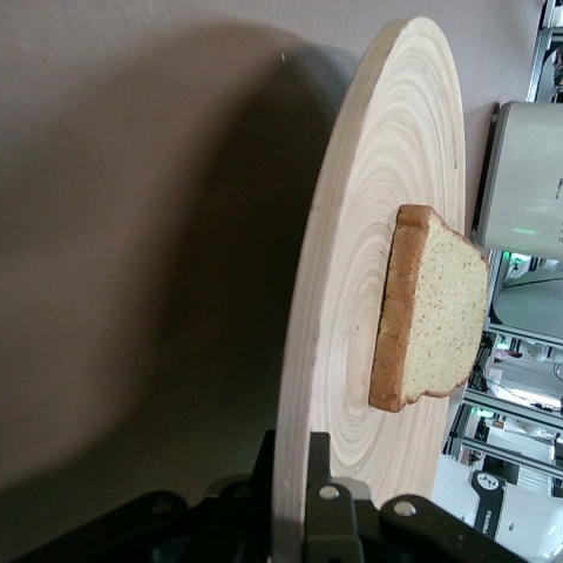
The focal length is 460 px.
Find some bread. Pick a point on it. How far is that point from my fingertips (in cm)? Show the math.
Where the fingertips would meet: at (296, 458), depth ≈ 16.4 cm
Bread: at (434, 305), depth ≈ 27.3 cm
Forward = object depth - fingertip depth = 27.3 - 16.4 = 10.9 cm
Right of the fingertips ≈ 7.6 cm
Down from the fingertips ≈ -5.1 cm
Straight-line distance = √(forward² + right² + down²) = √(10.9² + 7.6² + (-5.1)²) = 14.2 cm
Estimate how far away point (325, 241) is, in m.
0.107
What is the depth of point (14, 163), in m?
0.096
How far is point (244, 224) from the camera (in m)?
0.177
